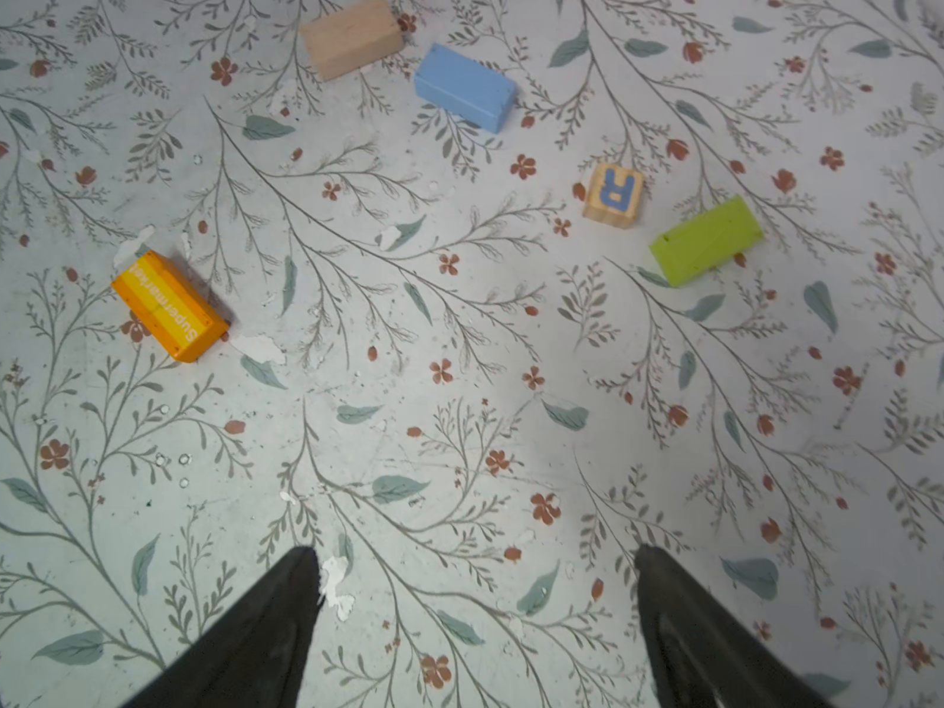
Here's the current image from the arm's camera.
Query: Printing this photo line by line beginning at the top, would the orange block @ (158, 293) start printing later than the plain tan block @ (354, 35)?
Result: yes
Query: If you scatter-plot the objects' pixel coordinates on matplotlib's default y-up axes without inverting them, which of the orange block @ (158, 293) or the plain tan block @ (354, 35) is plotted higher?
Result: the orange block
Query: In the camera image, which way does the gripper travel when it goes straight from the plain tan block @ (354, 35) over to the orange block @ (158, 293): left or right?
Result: left
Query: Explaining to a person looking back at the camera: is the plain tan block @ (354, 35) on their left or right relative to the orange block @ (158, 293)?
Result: left
